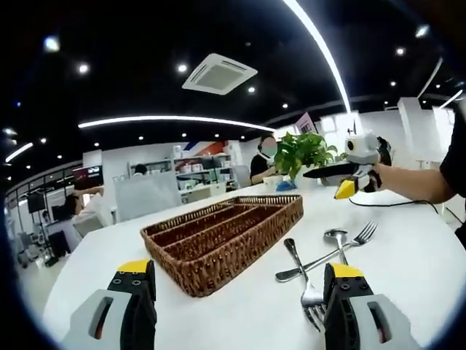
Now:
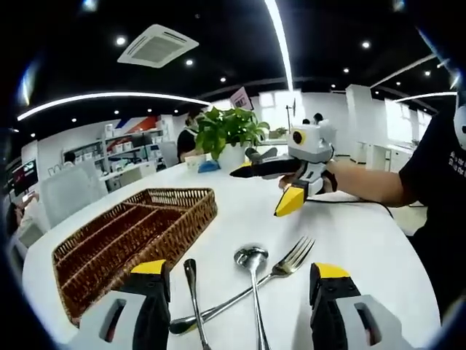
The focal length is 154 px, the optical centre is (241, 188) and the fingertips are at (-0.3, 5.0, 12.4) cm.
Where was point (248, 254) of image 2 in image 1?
[333, 232]
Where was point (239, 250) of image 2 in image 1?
[327, 231]
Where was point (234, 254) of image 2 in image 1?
[324, 232]
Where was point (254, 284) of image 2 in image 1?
[340, 246]
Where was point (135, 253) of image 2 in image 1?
[238, 234]
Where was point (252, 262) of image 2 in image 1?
[337, 235]
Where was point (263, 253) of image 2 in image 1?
[344, 231]
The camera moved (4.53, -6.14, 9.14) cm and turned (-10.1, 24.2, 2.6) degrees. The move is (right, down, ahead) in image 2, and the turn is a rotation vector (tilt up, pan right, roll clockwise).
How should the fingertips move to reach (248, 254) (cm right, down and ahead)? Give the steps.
Same point in image 1: (333, 232)
Lens distortion: significant, but it mostly cancels in the depth
With the camera's turn undone = (333, 232) rotated by (10.1, -24.2, -2.6) degrees = (258, 197)
Parallax in y = 197 - 254 = -57 px
Pixels from centre = 197 - 188 = 9 px
Depth = (focal length × move down - pixels from centre × move ahead) / parallax = (154 × (-6.14) - 9 × 9.14) / (-57) = (-945.56 - 82.26) / (-57) = -1027.82 / (-57) = 18.0 cm
Right of the camera ≈ 0.9 cm
Down from the camera ≈ 8.3 cm
From the fingertips = (right, down, depth) - fingertips = (0.9, 8.3, 18.0) - (-0.3, 5.0, 12.4) = (1.2, 3.3, 5.6) cm
Between the fingers? no
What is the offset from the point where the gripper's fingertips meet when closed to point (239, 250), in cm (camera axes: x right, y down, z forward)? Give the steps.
Same point in image 1: (327, 231)
Lens distortion: significant, but it mostly cancels in the depth
With the camera's turn undone = (327, 231) rotated by (10.1, -24.2, -2.6) degrees = (254, 197)
Parallax in y = 197 - 250 = -53 px
Pixels from centre = 197 - 188 = 9 px
Depth = (focal length × move down - pixels from centre × move ahead) / parallax = (154 × (-6.14) - 9 × 9.14) / (-53) = (-945.56 - 82.26) / (-53) = -1027.82 / (-53) = 19.4 cm
Right of the camera ≈ -0.2 cm
Down from the camera ≈ 8.2 cm
From the fingertips = (right, down, depth) - fingertips = (-0.2, 8.2, 19.4) - (-0.3, 5.0, 12.4) = (0.1, 3.2, 7.0) cm
Between the fingers? no
